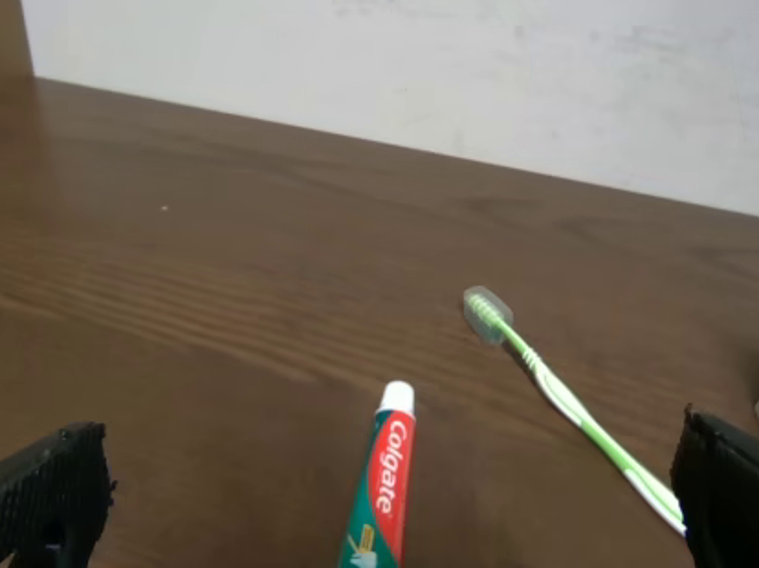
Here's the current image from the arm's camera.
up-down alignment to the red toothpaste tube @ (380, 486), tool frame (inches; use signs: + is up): -5.4
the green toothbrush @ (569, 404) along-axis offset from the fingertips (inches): 7.1
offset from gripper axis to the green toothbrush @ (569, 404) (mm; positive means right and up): 103, -151
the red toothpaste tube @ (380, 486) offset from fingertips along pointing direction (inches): 4.5
